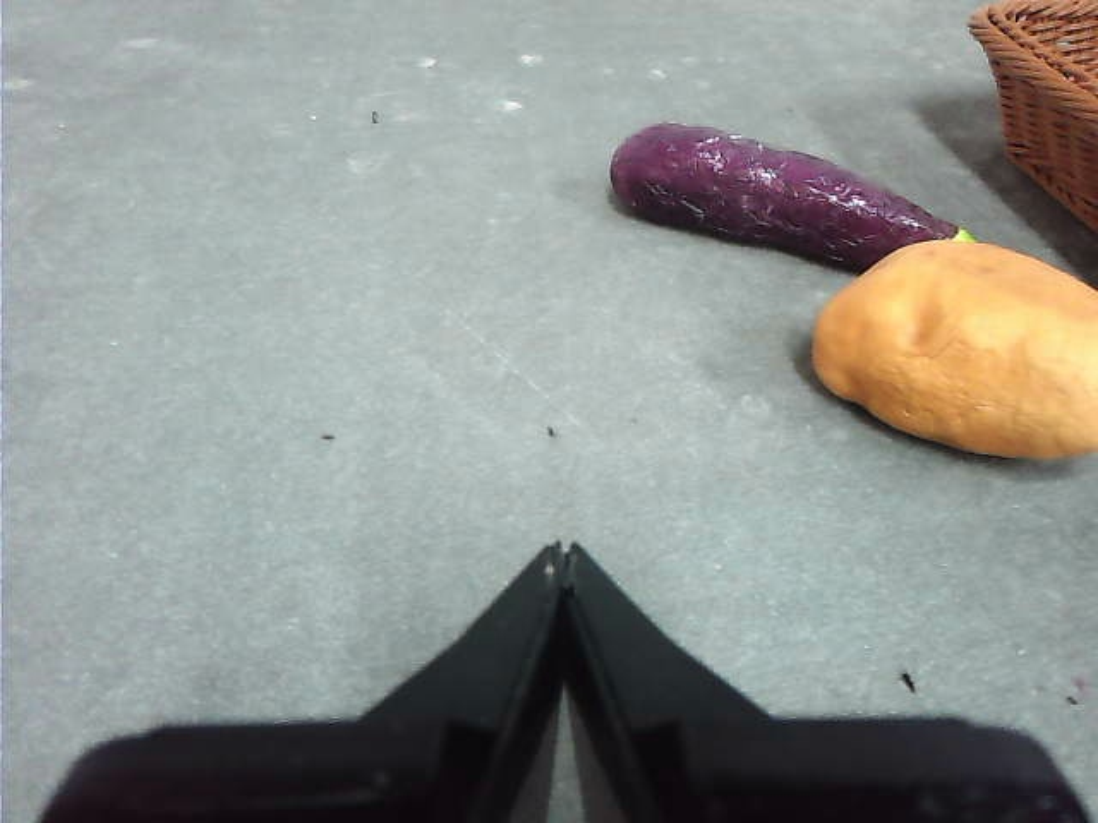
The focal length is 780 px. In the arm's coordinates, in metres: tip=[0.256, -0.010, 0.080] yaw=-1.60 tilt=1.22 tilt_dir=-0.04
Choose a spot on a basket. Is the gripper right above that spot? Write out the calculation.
Basket: pixel (1050, 129)
Where the gripper would land: (556, 764)
Offset right in the picture ≈ 0.220 m
Offset up in the picture ≈ 0.266 m
Picture right, in the arm's axes = (cos(yaw), sin(yaw)) = (cos(-1.60), sin(-1.60)) = (-0.029, -1.000)
Picture up, in the arm's axes = (-sin(yaw), cos(yaw)) = (1.000, -0.029)
Move = offset right × picture right + offset up × picture up = 0.220 × (-0.029, -1.000) + 0.266 × (1.000, -0.029) = (0.260, -0.228) m
New position = tip + move = (0.256, -0.010) + (0.260, -0.228) = (0.516, -0.238) m
Length of the move = √(0.260² + (-0.228)²) = 0.346 m
Lined up (within 0.02 m)? 0.346 ≥ 0.02, so no
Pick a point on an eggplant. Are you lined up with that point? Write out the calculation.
Eggplant: pixel (704, 179)
Where the gripper would land: (556, 764)
Offset right in the picture ≈ 0.060 m
Offset up in the picture ≈ 0.230 m
Picture right, in the arm's axes = (cos(yaw), sin(yaw)) = (cos(-1.60), sin(-1.60)) = (-0.029, -1.000)
Picture up, in the arm's axes = (-sin(yaw), cos(yaw)) = (1.000, -0.029)
Move = offset right × picture right + offset up × picture up = 0.060 × (-0.029, -1.000) + 0.230 × (1.000, -0.029) = (0.228, -0.067) m
New position = tip + move = (0.256, -0.010) + (0.228, -0.067) = (0.484, -0.077) m
Length of the move = √(0.228² + (-0.067)²) = 0.238 m
Lined up (within 0.02 m)? 0.238 ≥ 0.02, so no
